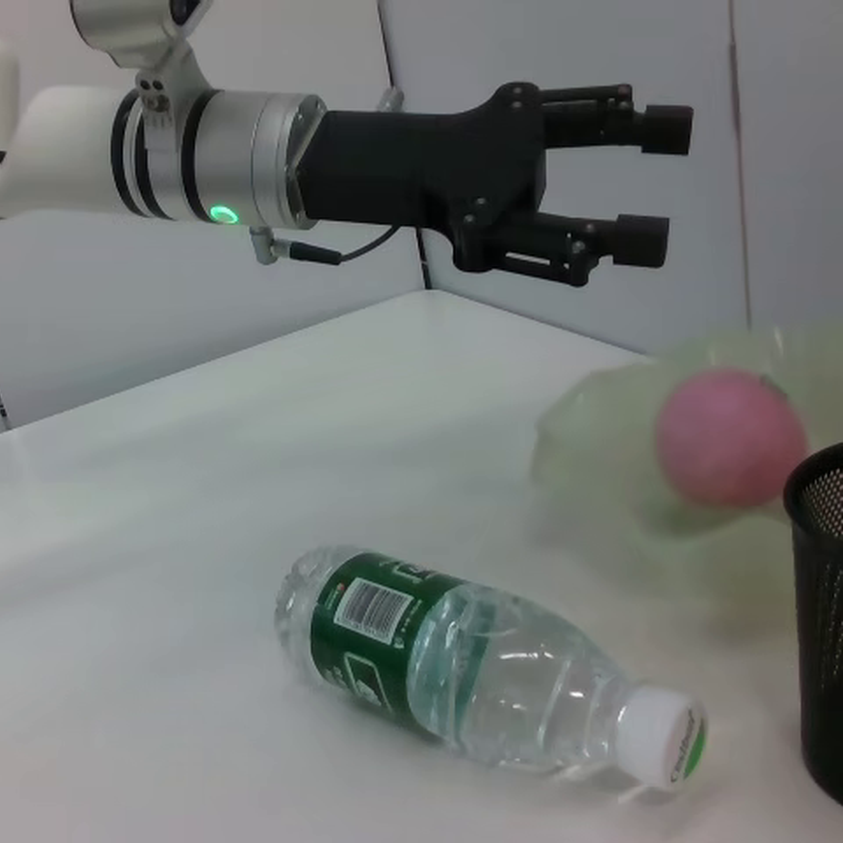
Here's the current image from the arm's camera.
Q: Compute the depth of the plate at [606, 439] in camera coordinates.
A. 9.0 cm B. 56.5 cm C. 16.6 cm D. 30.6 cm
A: B.
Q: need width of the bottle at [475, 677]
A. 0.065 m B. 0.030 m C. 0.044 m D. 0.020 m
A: A.
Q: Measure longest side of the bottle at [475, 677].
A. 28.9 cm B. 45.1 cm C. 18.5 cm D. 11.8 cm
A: C.
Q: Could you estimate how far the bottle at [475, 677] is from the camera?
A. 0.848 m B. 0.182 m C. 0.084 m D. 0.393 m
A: D.
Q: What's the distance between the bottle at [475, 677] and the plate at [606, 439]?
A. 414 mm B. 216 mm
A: B.
